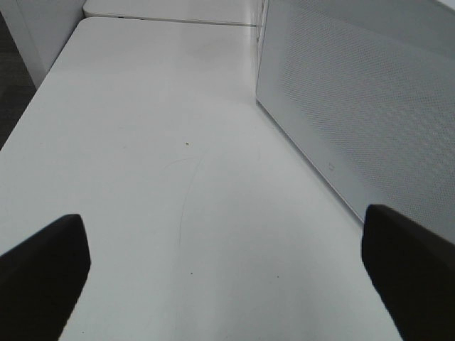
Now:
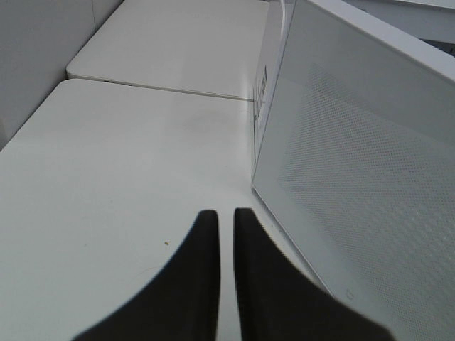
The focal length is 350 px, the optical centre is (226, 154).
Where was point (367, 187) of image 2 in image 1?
[340, 79]
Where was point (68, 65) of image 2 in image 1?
[84, 4]
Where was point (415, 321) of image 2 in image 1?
[376, 177]
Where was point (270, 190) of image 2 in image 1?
[270, 98]
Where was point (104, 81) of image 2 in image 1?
[118, 17]
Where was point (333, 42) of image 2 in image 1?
out of view
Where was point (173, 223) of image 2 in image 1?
[192, 130]
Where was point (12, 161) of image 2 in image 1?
[54, 90]
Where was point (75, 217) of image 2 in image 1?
[112, 129]
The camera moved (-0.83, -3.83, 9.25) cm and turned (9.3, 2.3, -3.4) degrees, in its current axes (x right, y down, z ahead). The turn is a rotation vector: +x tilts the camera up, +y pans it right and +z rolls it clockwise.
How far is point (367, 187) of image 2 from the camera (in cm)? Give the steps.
Match in image 1: (340, 79)
Lens distortion: small
With the camera's turn undone = (340, 79) rotated by (-9.3, -2.3, 3.4) degrees = (325, 144)
Shift in y = 144 - 187 = -43 px
Pixels from centre = 144 - 154 = -10 px
Depth = (focal length × move down - pixels from centre × move ahead) / shift = (350 × (-3.83) - (-10) × 9.25) / (-43) = (-1340.5 - (-92.5)) / (-43) = -1248 / (-43) = 29.0 cm
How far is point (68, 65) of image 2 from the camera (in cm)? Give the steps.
Match in image 1: (84, 4)
Lens distortion: small
With the camera's turn undone = (84, 4) rotated by (-9.3, -2.3, 3.4) degrees = (83, 57)
Shift in x = 83 - 68 = 15 px
Pixels from centre = 83 - 226 = -143 px
Depth = (focal length × move right - pixels from centre × move ahead) / shift = (350 × (-0.83) - (-143) × 9.25) / 15 = (-290.5 - (-1322.75)) / 15 = 1032.25 / 15 = 68.8 cm
